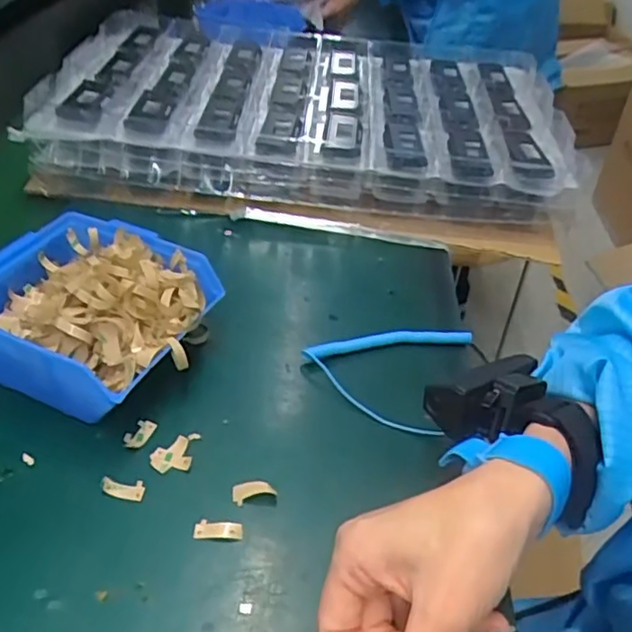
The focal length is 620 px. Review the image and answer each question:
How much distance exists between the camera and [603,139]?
2345 millimetres

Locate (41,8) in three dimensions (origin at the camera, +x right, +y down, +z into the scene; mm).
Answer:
(-478, -536, 1077)

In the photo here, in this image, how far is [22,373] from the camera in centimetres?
37.9

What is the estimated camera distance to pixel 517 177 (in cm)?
56.1

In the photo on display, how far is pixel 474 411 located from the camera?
339 mm

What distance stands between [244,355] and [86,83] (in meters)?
0.356

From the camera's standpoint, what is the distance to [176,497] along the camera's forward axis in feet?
1.157

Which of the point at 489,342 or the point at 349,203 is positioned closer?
the point at 349,203

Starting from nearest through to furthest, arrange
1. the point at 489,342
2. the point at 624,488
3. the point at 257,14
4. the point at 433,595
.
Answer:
the point at 433,595, the point at 624,488, the point at 257,14, the point at 489,342

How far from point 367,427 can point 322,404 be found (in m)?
0.034

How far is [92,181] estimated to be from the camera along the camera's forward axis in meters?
0.573

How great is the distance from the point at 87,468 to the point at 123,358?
2.68 inches

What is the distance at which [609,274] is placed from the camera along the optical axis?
1551mm

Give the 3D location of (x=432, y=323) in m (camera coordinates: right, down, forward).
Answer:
(0.091, 0.006, 0.485)

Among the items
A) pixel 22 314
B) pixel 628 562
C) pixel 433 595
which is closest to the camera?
pixel 433 595

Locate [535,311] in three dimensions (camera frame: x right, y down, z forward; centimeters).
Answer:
(59.2, -1.1, 167.7)

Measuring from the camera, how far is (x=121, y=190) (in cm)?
57.8

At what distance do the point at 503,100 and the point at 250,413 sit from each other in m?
0.479

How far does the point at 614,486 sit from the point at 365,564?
0.129 m

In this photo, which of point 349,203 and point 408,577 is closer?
point 408,577

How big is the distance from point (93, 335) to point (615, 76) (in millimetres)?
2365

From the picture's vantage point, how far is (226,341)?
458 millimetres
